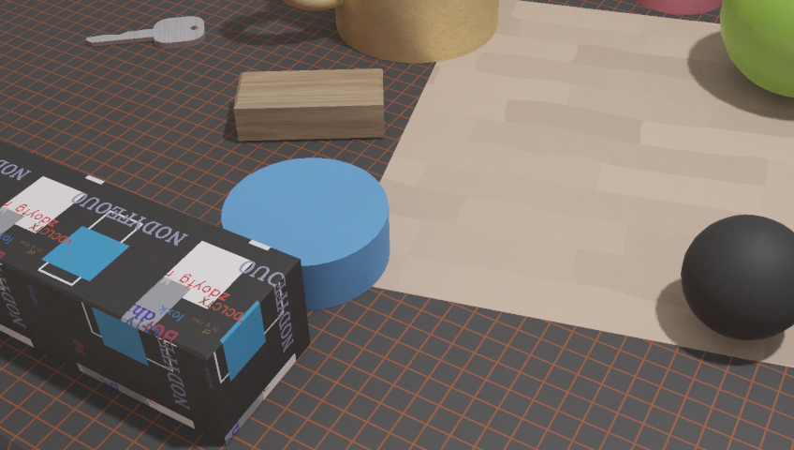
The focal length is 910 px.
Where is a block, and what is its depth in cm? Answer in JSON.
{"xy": [310, 105], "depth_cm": 37.0}
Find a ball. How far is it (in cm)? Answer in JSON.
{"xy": [742, 277], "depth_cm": 27.1}
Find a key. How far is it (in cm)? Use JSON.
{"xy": [160, 33], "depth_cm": 44.6}
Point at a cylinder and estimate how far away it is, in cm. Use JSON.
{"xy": [316, 223], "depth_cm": 31.0}
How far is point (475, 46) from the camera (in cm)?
43.3
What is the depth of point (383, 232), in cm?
31.0
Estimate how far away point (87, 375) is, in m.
0.29
